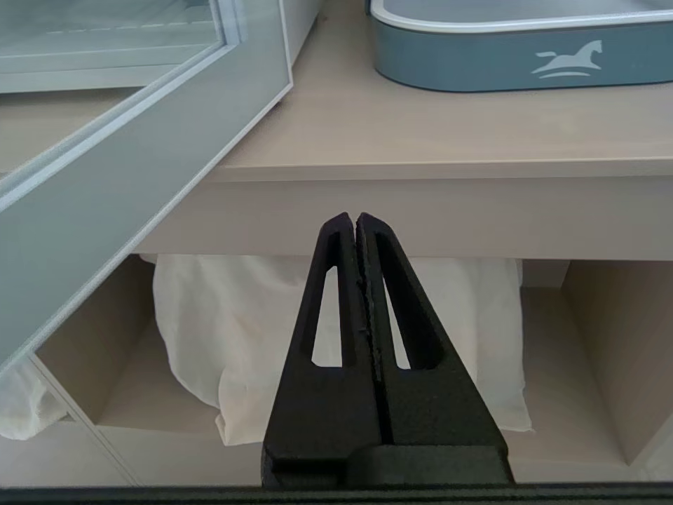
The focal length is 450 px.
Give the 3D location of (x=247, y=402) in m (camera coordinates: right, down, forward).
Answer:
(-0.137, 0.231, 0.692)

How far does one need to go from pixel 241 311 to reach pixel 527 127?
16.79 inches

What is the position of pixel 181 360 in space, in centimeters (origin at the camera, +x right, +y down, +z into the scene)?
(-23.8, 16.6, 68.8)

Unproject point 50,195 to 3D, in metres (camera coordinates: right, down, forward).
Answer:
(-0.134, -0.027, 0.206)

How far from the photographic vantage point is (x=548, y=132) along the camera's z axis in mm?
365

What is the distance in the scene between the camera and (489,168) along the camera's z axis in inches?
13.41

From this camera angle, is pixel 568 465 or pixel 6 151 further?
pixel 568 465

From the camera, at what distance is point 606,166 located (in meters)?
0.334

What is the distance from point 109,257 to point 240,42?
201 mm

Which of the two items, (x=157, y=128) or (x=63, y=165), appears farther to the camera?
(x=157, y=128)

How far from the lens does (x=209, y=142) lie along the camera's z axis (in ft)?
1.068

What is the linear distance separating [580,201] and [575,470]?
1.628ft

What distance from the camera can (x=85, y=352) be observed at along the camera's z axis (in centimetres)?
70.7

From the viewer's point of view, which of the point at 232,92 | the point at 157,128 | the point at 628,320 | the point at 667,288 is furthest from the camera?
the point at 628,320

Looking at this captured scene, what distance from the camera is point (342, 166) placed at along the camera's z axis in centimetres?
34.9

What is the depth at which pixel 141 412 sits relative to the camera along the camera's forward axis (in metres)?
0.742

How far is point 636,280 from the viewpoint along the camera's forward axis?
25.06 inches

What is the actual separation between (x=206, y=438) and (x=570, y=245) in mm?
599

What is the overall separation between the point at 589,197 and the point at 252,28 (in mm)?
295

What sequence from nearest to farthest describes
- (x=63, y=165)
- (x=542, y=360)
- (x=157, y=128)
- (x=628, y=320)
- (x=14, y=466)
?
(x=63, y=165), (x=157, y=128), (x=628, y=320), (x=542, y=360), (x=14, y=466)

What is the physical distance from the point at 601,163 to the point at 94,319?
732 millimetres

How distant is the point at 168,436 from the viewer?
724mm

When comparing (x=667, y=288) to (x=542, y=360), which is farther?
(x=542, y=360)
